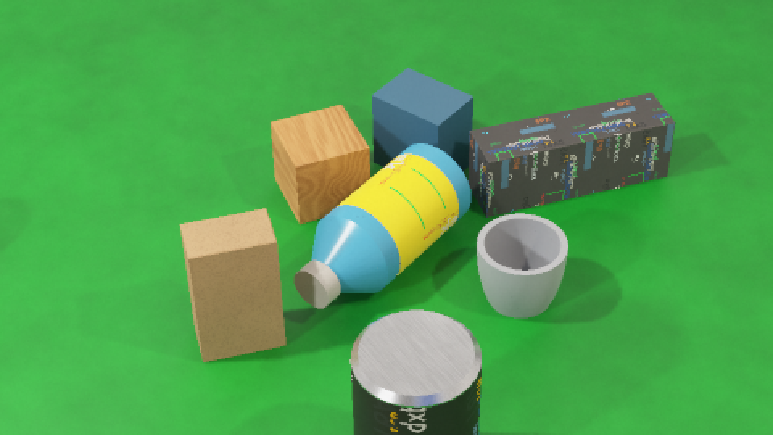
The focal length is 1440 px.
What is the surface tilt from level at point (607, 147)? 90 deg.
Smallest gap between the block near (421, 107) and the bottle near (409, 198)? 20 mm.
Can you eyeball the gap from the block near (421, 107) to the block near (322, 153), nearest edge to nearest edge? 20 mm.
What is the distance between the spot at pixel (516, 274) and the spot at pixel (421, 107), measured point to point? 174 mm.
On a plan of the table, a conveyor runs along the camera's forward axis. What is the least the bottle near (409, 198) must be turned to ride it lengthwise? 38 deg.
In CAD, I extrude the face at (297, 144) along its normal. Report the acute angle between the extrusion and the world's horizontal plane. 89 deg.
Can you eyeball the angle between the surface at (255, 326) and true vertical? 0 deg.
